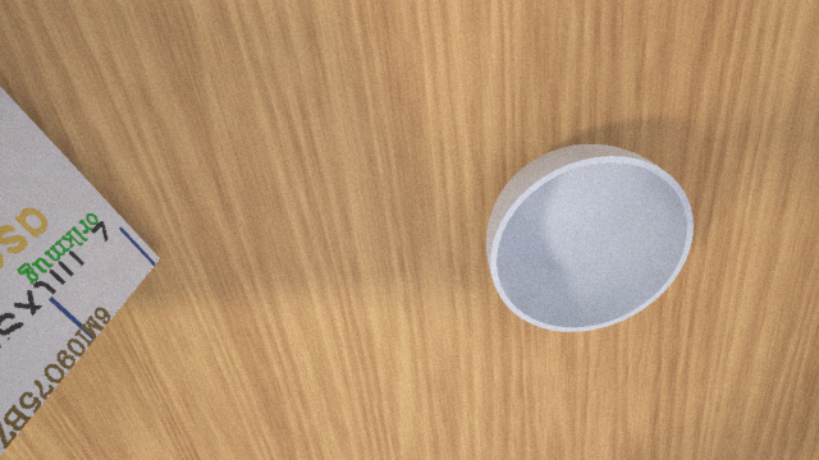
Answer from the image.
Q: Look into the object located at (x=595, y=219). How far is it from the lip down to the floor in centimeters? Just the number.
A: 3.2
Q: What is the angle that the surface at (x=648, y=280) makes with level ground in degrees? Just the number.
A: 85
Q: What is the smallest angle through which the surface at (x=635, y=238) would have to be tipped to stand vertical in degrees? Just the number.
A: 29
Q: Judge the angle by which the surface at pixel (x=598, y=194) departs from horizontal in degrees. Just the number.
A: 0
